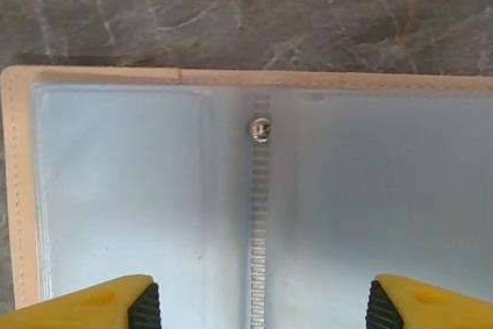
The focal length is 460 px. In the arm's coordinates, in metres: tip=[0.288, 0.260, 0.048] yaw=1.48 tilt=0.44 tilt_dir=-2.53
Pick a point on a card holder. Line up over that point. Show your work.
Card holder: at (118, 186)
Spot straight below the gripper: (290, 250)
Gap right in the image ~ -0.049 m
Gap up in the image ~ 0.014 m
Image right, in the arm's axes = (cos(yaw), sin(yaw)) = (cos(1.48), sin(1.48)) = (0.091, 0.996)
Image up, in the arm's axes = (-sin(yaw), cos(yaw)) = (-0.996, 0.091)
Move = gap right * image right + gap up * image up = -0.049 * (0.091, 0.996) + 0.014 * (-0.996, 0.091) = (-0.018, -0.048) m
Goal = tip + move = (0.288, 0.260) + (-0.018, -0.048) = (0.270, 0.212) m
Length of the move = sqrt((-0.018)**2 + (-0.048)**2) = 0.051 m
Already lined up (within 0.02 m)? 0.051 >= 0.02, so no
